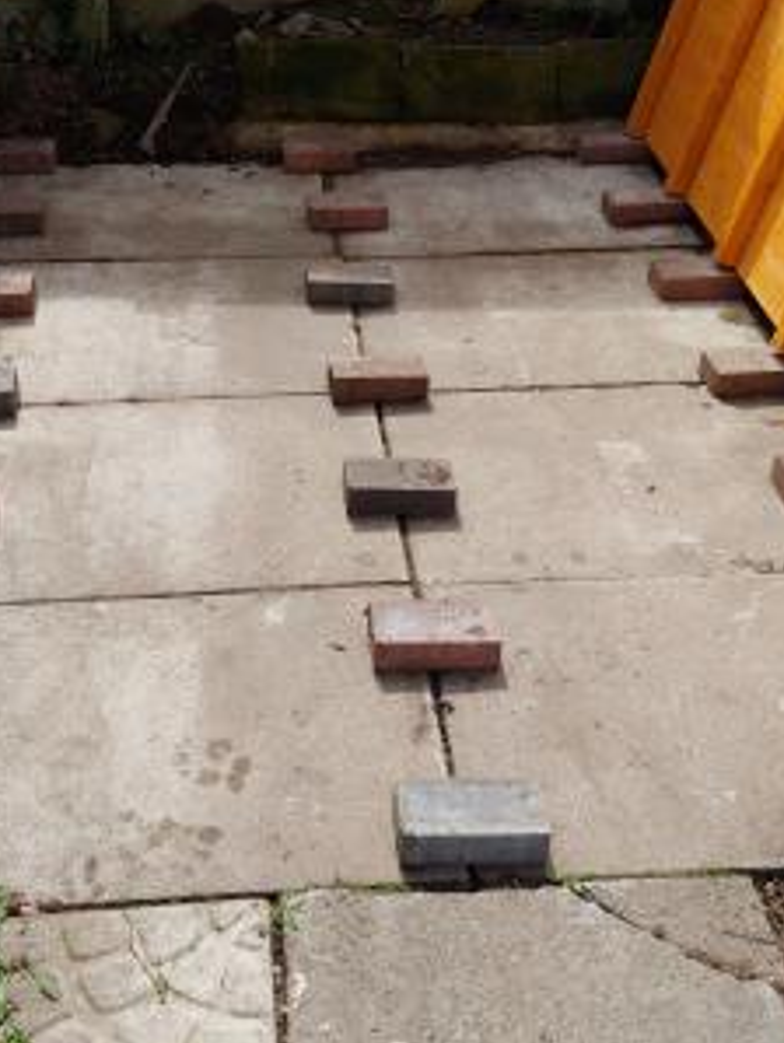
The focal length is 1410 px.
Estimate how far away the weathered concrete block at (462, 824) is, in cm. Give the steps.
Opposite edges: (394, 830), (551, 831)
Real size ≈ 33.9 cm
Apparent size = √((551 - 394)² + (831 - 830)²) = 157 px
Depth = focal length × real size / apparent size = 1410 × 33.9 / 157 = 304.5 cm
